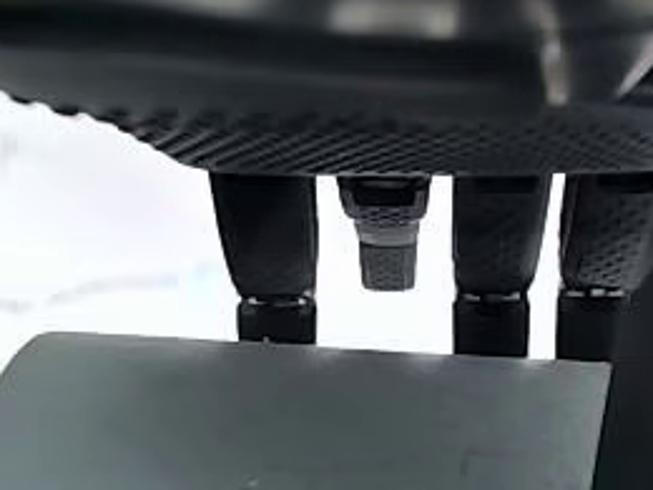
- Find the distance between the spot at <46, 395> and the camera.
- 3.5 inches
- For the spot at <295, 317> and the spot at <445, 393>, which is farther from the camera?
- the spot at <295, 317>
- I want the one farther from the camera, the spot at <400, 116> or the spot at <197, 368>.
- the spot at <197, 368>
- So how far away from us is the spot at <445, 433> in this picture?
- 3.1 inches
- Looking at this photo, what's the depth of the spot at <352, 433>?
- 3.2 inches
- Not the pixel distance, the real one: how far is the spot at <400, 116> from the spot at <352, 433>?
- 1.4 inches
